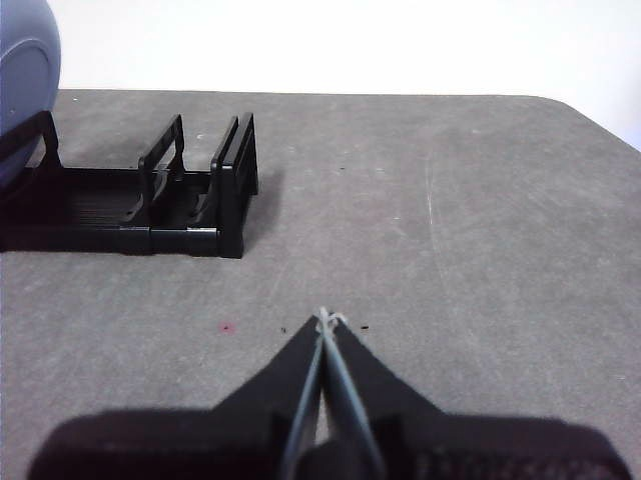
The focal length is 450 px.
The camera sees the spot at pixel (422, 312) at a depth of 0.308 m.
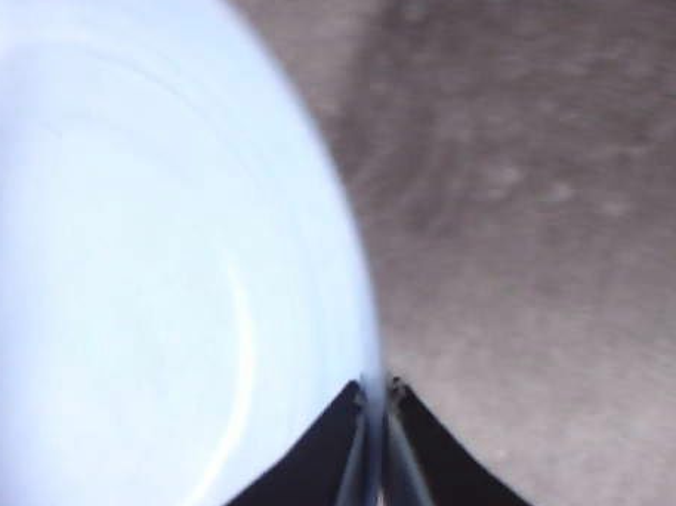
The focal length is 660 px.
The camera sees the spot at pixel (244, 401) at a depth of 0.170 m.
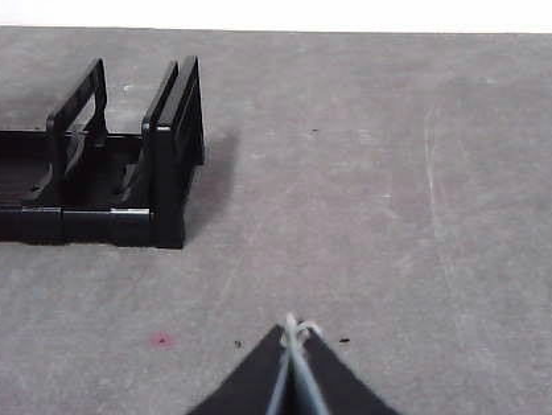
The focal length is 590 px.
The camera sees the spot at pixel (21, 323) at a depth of 0.301 m.
